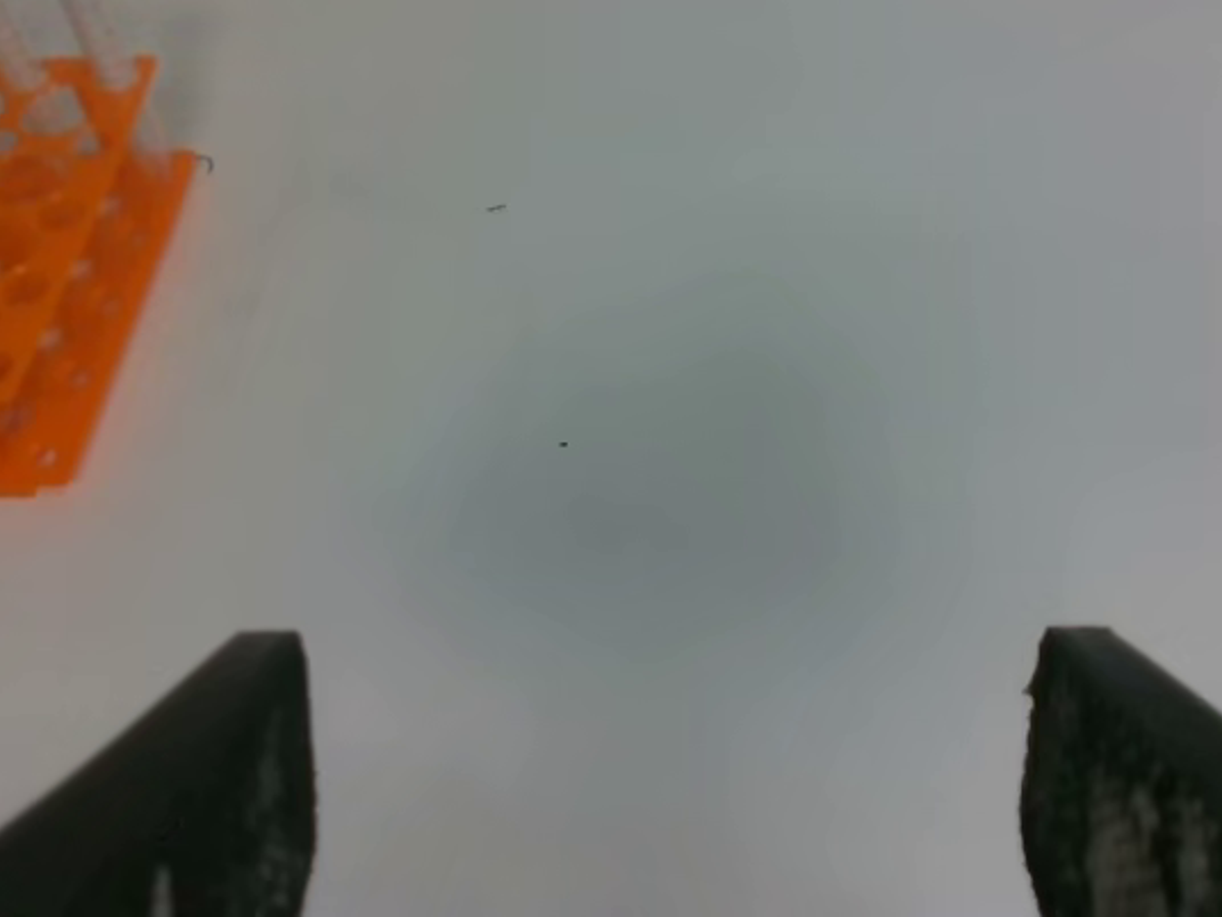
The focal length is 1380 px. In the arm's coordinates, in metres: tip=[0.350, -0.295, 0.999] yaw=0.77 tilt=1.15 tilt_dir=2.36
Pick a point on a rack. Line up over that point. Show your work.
Rack: pixel (5, 327)
Spot straight below the gripper: below the picture
Offset right in the picture ≈ -0.194 m
Offset up in the picture ≈ 0.255 m
Picture right, in the arm's axes = (cos(yaw), sin(yaw)) = (cos(0.77), sin(0.77)) = (0.718, 0.696)
Picture up, in the arm's axes = (-sin(yaw), cos(yaw)) = (-0.696, 0.718)
Move = offset right × picture right + offset up × picture up = -0.194 × (0.718, 0.696) + 0.255 × (-0.696, 0.718) = (-0.317, 0.048) m
New position = tip + move = (0.350, -0.295) + (-0.317, 0.048) = (0.033, -0.247) m
Length of the move = √((-0.317)² + 0.048²) = 0.321 m
Lined up already (within 0.02 m)? 0.321 ≥ 0.02, so no
